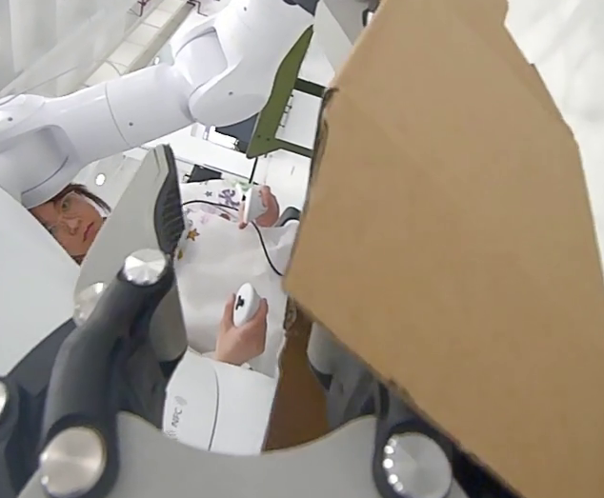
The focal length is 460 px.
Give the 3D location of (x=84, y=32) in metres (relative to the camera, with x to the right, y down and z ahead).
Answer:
(-3.169, -3.057, 5.790)

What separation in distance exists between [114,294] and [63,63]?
689.3cm

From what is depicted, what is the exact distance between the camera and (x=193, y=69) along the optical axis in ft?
1.550

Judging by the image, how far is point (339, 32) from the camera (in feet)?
0.551

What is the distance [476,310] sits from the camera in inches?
3.42

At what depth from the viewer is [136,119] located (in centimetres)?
50.4

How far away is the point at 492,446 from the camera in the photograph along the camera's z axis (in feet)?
0.242

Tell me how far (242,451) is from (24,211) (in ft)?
1.027

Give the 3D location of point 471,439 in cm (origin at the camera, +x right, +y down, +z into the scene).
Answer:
(2.4, 2.7, 7.2)

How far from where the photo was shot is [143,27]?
6189mm

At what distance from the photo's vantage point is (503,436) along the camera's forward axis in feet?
0.247

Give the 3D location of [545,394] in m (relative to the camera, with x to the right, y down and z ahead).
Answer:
(0.041, 0.024, 0.085)

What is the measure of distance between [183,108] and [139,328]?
47.1 cm

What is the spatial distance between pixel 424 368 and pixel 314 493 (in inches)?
0.91

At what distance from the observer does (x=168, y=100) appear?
0.494m

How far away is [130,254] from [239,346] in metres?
0.812

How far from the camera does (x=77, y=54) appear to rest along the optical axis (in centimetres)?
573.5
